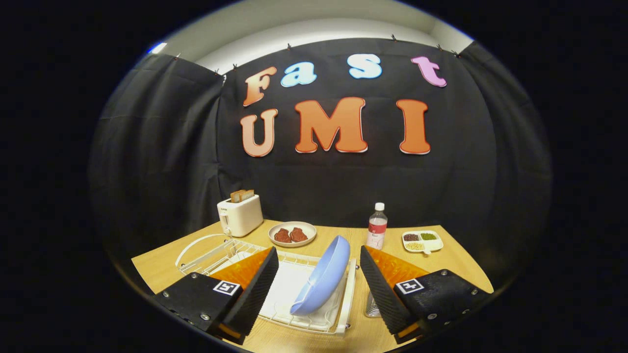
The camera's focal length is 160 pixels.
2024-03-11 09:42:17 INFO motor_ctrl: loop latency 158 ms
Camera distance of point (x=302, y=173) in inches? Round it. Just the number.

31

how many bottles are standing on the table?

there's one bottle standing on the table.

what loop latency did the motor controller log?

it logged a loop latency of 158 ms.

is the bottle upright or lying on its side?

it's standing upright.

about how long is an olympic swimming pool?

an olympic swimming pool is 50 metres long.

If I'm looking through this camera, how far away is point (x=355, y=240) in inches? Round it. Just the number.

22

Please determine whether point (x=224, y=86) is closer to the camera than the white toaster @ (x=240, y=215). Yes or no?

No

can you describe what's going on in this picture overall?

it's a fisheye view of a wooden table with a toaster, a plate of food, a bottle, a sectioned dish and a white rack on it. a gripper with two black and orange fingers reaches in from the bottom, around a blue dish. behind the table there's a black curtain with big colourful letters on it.

